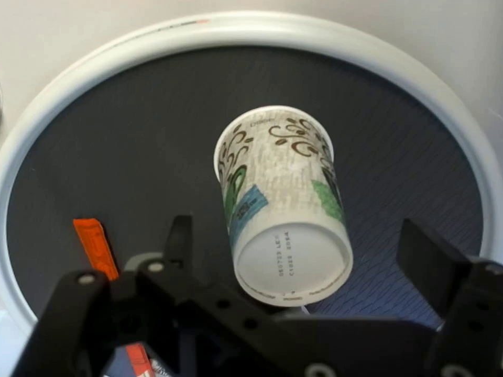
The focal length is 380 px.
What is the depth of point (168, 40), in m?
0.245
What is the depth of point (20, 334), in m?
0.422
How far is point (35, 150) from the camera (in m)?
0.292
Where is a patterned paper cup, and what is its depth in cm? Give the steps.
Position in the image: (272, 156)
Opposite edges: (226, 217), (339, 195)
Size in pixels = sqrt((339 - 226)**2 + (217 - 195)**2) = 115 px
Physical size ~ 6.5 cm
Distance from the camera = focal length * physical size / size in pixels = 380 * 6.5 / 115 = 21.5 cm
